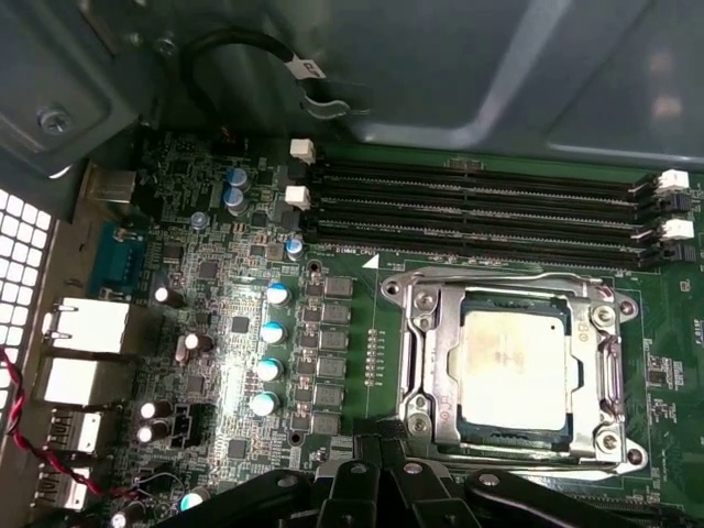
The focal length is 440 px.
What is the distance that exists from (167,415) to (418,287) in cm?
10.6

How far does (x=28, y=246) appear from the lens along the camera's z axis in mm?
133

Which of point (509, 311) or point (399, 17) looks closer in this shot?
point (399, 17)

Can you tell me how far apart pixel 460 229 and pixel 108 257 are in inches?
5.51

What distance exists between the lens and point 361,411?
0.164 meters

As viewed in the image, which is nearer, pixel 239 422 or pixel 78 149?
pixel 78 149

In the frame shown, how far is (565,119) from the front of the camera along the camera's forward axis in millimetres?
163

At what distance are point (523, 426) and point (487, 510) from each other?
0.234ft

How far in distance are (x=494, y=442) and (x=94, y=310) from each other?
0.149 m

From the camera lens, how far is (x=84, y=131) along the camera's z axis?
0.415 feet

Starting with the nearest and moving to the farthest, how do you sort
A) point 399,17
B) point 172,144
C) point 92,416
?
1. point 399,17
2. point 92,416
3. point 172,144

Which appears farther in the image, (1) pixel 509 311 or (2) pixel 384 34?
(1) pixel 509 311

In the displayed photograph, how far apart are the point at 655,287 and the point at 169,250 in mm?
199

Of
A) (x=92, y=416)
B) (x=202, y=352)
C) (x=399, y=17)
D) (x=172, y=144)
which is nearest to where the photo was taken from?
(x=399, y=17)

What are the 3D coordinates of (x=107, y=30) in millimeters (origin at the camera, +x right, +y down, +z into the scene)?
(-66, -65, 116)

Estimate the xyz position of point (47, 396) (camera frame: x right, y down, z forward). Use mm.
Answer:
(-98, 41, 138)

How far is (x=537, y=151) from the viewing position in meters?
0.186

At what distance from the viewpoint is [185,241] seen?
17.9 centimetres

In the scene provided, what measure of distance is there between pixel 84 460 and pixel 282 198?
119 millimetres

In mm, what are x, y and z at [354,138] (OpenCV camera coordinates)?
(1, -57, 189)

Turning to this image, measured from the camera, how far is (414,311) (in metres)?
0.169

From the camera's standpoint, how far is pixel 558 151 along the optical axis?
0.184 meters

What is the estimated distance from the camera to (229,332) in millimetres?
171
